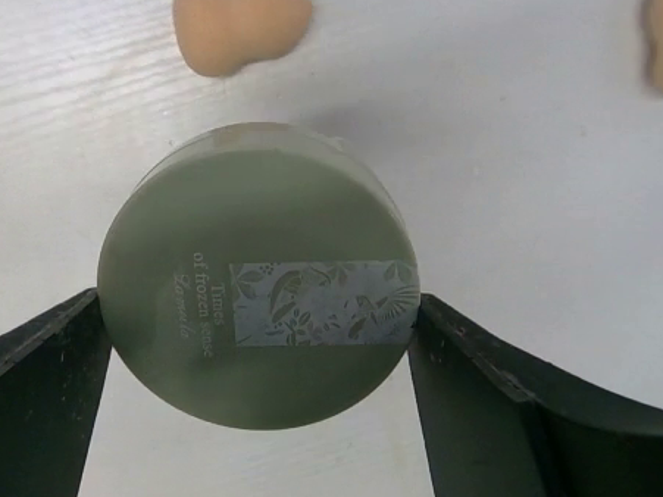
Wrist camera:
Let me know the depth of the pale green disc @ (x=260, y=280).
12.3 centimetres

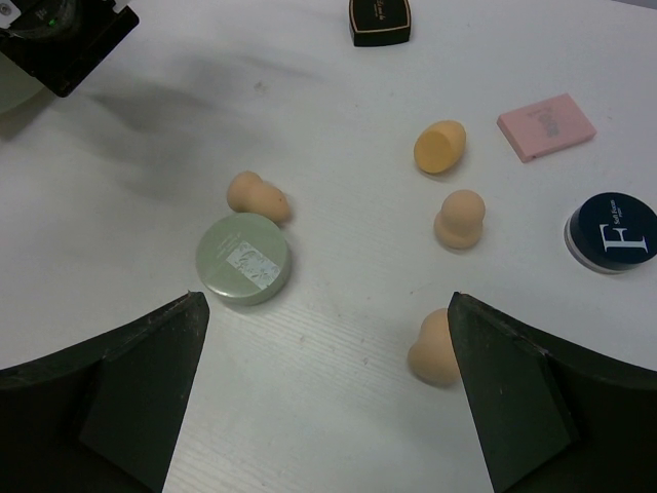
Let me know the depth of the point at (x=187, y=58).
46.1 centimetres

